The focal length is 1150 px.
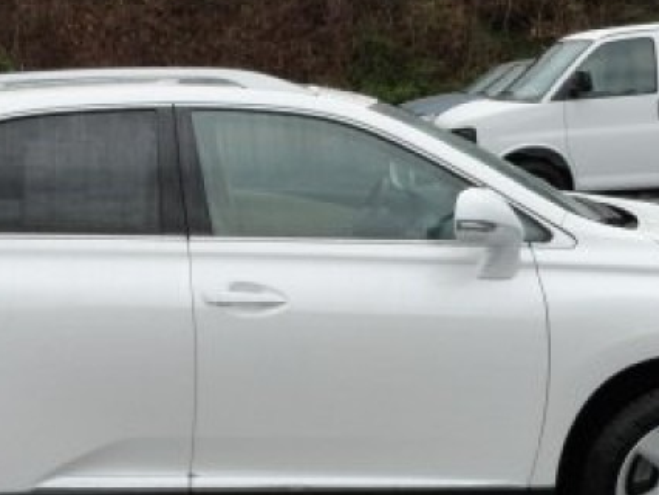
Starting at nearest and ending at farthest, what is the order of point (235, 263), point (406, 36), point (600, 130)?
point (235, 263) → point (600, 130) → point (406, 36)

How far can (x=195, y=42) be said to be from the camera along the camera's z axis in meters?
22.6

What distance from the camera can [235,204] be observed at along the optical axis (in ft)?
12.5

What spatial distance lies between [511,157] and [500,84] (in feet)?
5.46

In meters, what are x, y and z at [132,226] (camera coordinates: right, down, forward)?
(-0.65, -0.07, 3.76)

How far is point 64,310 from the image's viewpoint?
361 centimetres

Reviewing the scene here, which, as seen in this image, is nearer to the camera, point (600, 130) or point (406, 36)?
point (600, 130)

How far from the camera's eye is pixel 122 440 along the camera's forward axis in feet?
12.0

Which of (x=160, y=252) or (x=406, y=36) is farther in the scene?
(x=406, y=36)

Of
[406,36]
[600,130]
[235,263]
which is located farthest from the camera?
[406,36]

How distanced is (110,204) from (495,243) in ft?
4.13

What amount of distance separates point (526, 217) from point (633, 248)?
366mm

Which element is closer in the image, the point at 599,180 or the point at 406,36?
the point at 599,180

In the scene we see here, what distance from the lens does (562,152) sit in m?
11.4

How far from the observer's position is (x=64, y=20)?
22.8m

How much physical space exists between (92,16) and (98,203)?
65.6 ft

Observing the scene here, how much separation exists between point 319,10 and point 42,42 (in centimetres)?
550

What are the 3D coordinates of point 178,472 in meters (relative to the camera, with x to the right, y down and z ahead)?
(-0.49, 0.74, 3.71)

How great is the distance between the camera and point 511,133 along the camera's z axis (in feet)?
37.3

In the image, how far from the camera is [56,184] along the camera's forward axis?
381cm

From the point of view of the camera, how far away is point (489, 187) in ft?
12.6

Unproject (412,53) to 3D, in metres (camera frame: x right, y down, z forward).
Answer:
(1.51, -3.59, 21.72)

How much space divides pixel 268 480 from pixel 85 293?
85 centimetres
